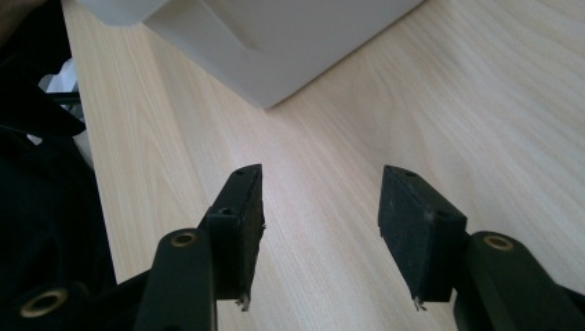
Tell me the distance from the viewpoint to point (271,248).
19.9 centimetres

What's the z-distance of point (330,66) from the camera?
21.5 centimetres

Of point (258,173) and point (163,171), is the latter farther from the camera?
Yep

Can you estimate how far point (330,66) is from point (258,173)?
14.1 centimetres

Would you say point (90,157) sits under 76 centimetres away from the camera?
Yep

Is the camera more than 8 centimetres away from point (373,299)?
Yep

